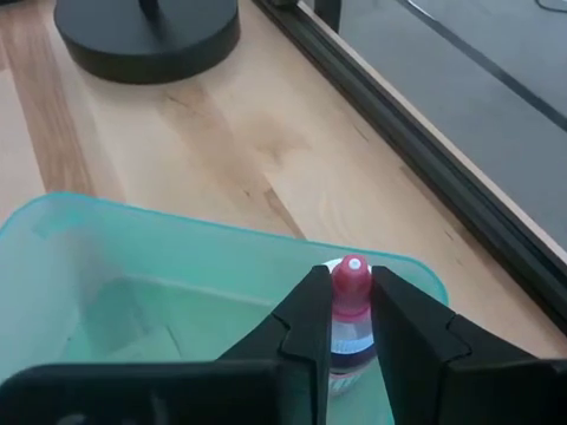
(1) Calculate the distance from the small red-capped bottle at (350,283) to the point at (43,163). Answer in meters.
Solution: 0.258m
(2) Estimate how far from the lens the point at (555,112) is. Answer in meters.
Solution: 1.558m
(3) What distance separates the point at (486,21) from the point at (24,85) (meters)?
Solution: 2.261m
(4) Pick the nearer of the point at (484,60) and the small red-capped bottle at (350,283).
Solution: the small red-capped bottle at (350,283)
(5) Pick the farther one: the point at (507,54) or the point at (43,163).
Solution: the point at (507,54)
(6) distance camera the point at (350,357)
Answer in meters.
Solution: 0.116m
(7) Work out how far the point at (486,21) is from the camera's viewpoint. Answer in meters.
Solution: 1.946m
